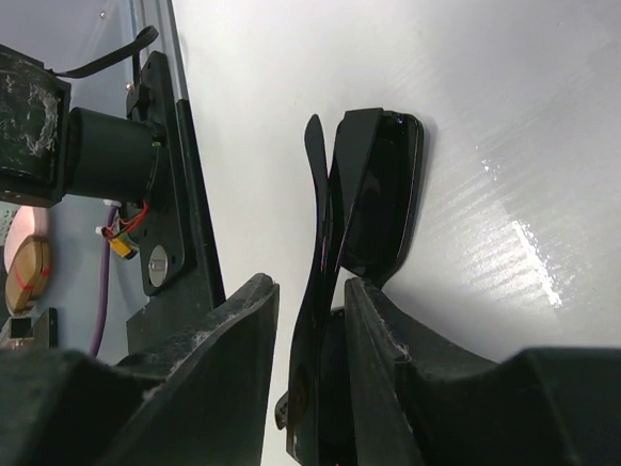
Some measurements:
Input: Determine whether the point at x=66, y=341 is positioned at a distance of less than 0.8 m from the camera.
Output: Yes.
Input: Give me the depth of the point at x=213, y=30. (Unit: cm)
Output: 29.5 cm.
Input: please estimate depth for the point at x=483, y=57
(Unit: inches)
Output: 5.7 in.
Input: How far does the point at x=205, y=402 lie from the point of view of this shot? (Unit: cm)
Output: 5.9 cm.
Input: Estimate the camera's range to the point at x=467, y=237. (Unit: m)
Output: 0.144 m.
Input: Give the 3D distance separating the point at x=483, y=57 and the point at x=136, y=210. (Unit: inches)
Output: 10.9 in.
